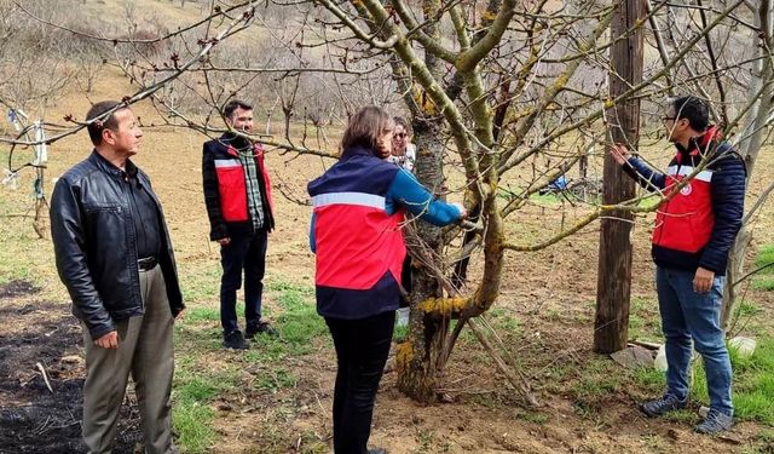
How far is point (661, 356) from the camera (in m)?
4.73
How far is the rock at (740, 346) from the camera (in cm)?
489.1
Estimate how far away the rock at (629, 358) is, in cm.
492.6
